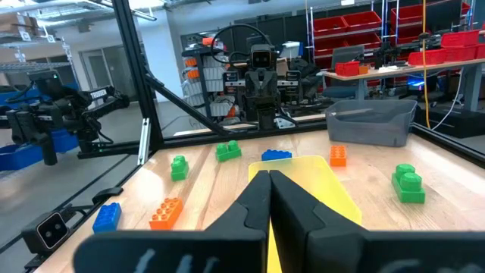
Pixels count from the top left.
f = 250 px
remaining stroke from the gripper tips to the yellow bin @ column 307, row 170 (centimetres) = 28
offset from gripper axis to the green two-stud block @ column 406, row 180 (centimetres) = right 23 and down 13
the blue block @ column 107, row 221 side relative to gripper (left/right) = left
lateral correction for the yellow bin @ column 307, row 170 (centimetres) = right 10
the green two-stud block @ column 406, row 180 camera depth (centimetres) = 37
